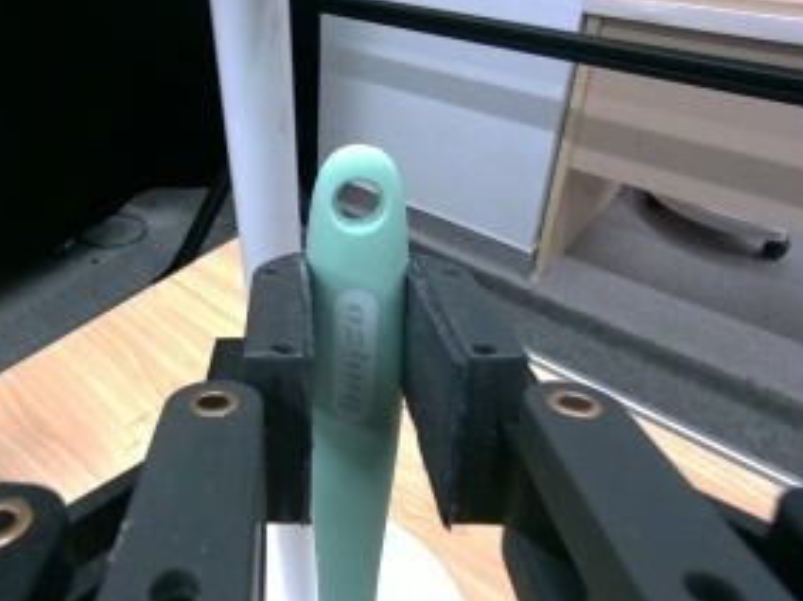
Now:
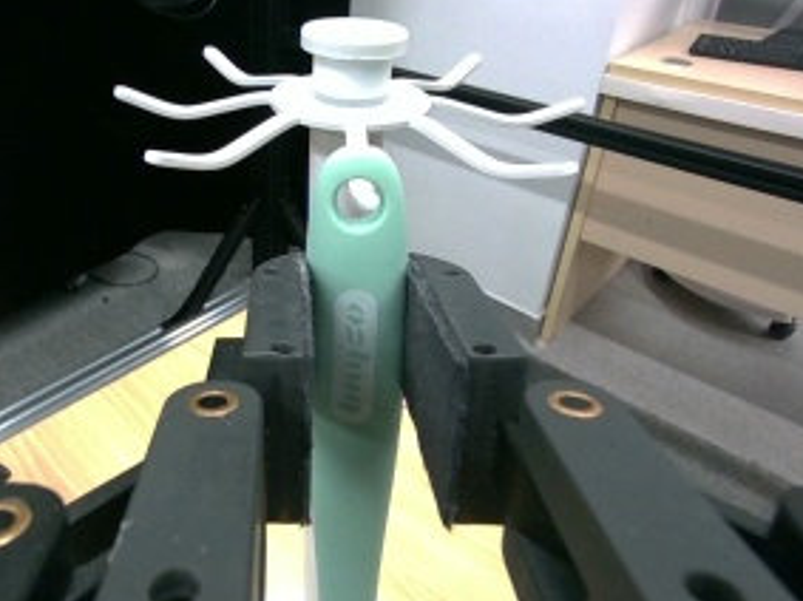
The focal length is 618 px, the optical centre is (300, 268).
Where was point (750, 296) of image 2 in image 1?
[744, 215]
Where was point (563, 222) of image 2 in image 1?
[551, 152]
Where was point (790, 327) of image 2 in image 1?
[784, 246]
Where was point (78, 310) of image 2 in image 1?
[67, 273]
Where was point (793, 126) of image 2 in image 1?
[783, 30]
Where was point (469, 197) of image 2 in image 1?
[456, 132]
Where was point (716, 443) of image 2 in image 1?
[712, 363]
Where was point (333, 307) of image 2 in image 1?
moved
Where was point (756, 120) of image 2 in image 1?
[745, 28]
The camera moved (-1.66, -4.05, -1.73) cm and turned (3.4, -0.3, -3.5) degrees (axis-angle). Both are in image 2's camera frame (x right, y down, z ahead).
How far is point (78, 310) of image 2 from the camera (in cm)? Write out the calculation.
Match in image 1: (67, 273)
Lens distortion: small
Without the rotation = (67, 273) rotated by (-3.4, 0.3, 3.5) degrees = (69, 296)
Parallax in y = 296 - 310 = -14 px
Pixels from centre = 296 - 268 = 28 px
Depth = (focal length * move down - pixels from centre * move ahead) / parallax = (618 * (-4.05) - 28 * (-1.73)) / (-14) = (-2502.9 - (-48.44)) / (-14) = -2454.46 / (-14) = 175.3 cm
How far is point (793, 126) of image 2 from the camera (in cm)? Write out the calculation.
Match in image 1: (783, 30)
Lens distortion: small
Without the rotation = (783, 30) rotated by (-3.4, 0.3, 3.5) degrees = (791, 100)
Parallax in y = 100 - 126 = -26 px
Pixels from centre = 100 - 268 = -168 px
Depth = (focal length * move down - pixels from centre * move ahead) / parallax = (618 * (-4.05) - (-168) * (-1.73)) / (-26) = (-2502.9 - 290.64) / (-26) = -2793.54 / (-26) = 107.4 cm
